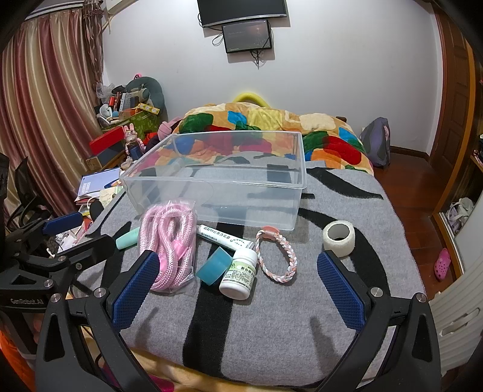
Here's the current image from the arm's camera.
(1) Which is closer to the camera if you compare the teal tape roll at (213, 267) and the mint tube at (127, 238)?
1) the mint tube 2) the teal tape roll
Solution: 2)
(2) Q: distance between the mint tube at (127, 238) and the white pill bottle at (240, 274)?
1) 0.17 meters 2) 0.48 meters 3) 0.29 meters
Solution: 1)
(3) Hey, how wide's the teal tape roll at (213, 267)?
1) 0.09 meters 2) 0.02 meters 3) 0.04 meters 4) 0.01 meters
Solution: 2)
(4) Give the depth of the white pill bottle at (240, 274) relative to the camera.
1) 0.25 meters 2) 0.16 meters 3) 0.38 meters 4) 0.60 meters
Solution: 2)
(5) How far is the white ointment tube at (220, 238) from where the picture was taken?
1) 0.22 meters 2) 0.38 meters
Solution: 1)
